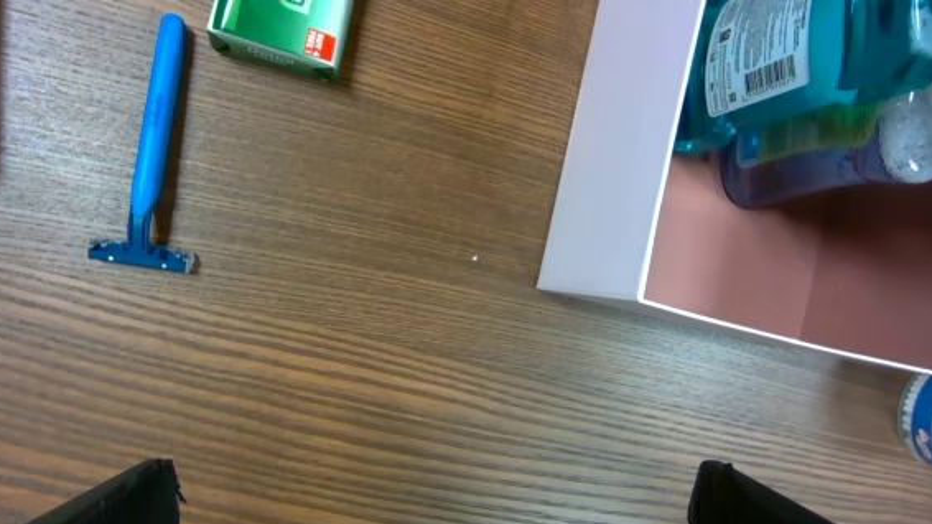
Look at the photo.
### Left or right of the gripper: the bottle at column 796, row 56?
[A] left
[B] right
B

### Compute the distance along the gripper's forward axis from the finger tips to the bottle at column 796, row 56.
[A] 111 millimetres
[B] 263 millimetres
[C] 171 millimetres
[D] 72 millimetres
C

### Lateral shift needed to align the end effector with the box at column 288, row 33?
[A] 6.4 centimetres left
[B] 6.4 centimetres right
A

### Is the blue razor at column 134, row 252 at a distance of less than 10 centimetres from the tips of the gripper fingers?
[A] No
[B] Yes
A

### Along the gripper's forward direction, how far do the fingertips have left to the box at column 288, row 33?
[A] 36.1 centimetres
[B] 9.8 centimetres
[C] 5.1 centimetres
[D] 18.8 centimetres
D

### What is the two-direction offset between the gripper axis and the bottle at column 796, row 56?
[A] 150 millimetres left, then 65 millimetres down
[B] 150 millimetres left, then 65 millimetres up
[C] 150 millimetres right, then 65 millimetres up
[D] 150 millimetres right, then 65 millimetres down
C

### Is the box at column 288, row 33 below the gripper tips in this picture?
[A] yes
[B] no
B

